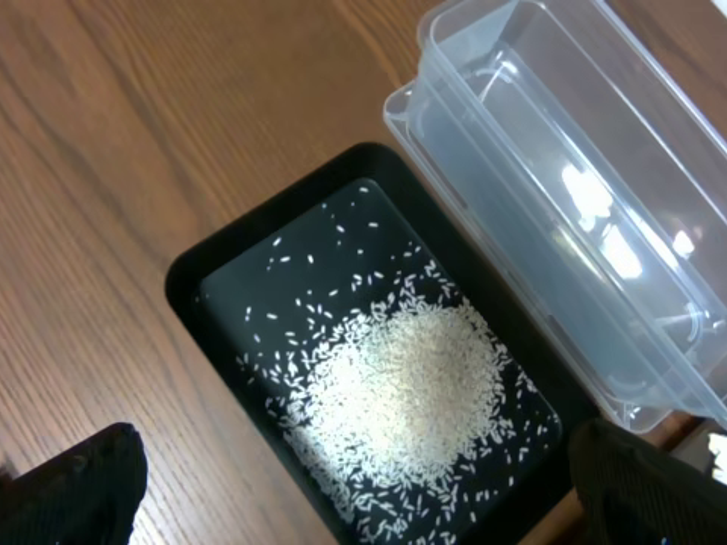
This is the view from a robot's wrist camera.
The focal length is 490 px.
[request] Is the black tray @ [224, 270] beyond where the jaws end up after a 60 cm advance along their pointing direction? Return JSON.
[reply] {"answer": false}
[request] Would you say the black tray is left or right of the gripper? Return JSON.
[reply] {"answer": "left"}
